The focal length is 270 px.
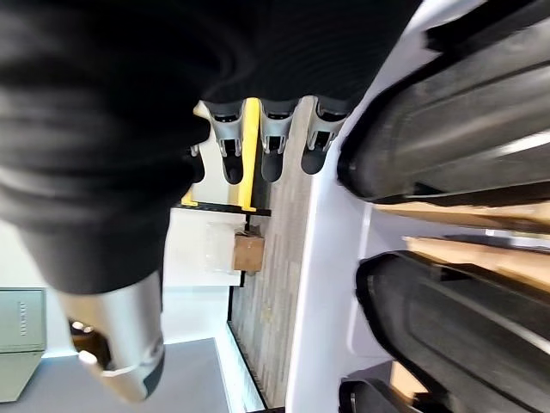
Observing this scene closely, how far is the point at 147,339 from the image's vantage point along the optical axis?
0.07 metres

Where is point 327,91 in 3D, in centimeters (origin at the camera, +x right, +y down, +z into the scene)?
(2.0, -3.9, 8.3)

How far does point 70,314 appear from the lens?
6.2 centimetres

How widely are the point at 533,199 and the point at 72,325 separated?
244 mm

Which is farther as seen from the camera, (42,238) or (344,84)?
(344,84)

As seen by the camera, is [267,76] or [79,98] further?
[267,76]

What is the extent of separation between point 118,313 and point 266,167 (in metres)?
0.13

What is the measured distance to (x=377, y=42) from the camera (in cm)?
6.7

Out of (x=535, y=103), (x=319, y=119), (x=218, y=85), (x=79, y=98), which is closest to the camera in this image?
(x=79, y=98)

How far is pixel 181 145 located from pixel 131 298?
0.04 m

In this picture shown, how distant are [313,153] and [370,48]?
8.2 centimetres

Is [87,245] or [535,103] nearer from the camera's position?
[87,245]

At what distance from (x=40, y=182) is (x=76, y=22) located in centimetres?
2.8

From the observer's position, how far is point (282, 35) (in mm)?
61

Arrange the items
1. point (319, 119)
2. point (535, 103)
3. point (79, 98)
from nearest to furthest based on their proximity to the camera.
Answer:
point (79, 98) → point (319, 119) → point (535, 103)

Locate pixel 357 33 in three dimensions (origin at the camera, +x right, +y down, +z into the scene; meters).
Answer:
(0.022, -0.043, 0.064)

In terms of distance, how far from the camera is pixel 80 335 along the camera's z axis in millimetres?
64

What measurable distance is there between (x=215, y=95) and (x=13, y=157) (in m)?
0.05

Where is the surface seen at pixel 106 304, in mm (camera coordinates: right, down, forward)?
(-36, 19, 62)

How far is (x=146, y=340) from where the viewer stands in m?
0.07

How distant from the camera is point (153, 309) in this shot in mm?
71

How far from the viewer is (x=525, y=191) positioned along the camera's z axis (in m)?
0.17

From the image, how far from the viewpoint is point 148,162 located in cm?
5.6
